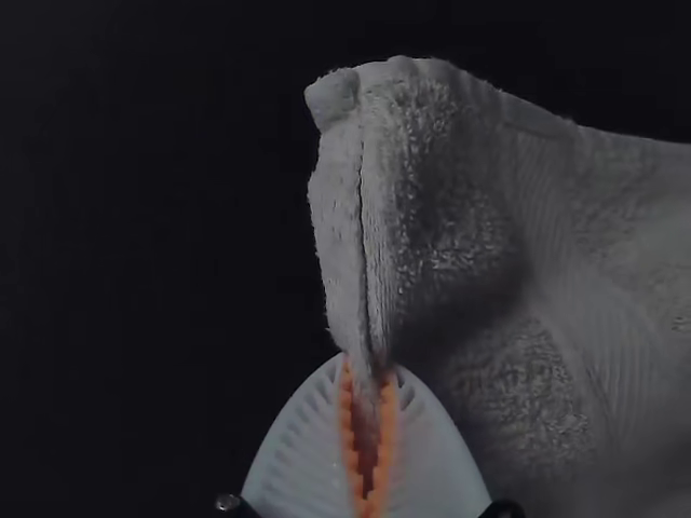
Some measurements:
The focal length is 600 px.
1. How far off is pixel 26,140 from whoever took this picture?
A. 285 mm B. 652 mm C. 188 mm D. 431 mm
C. 188 mm
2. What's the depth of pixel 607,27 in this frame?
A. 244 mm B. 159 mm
A. 244 mm
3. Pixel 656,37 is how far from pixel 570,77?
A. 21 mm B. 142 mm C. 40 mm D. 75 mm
D. 75 mm
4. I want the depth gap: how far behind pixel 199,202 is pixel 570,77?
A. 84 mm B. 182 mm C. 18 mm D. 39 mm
D. 39 mm
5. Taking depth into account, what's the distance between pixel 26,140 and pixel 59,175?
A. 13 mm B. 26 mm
B. 26 mm
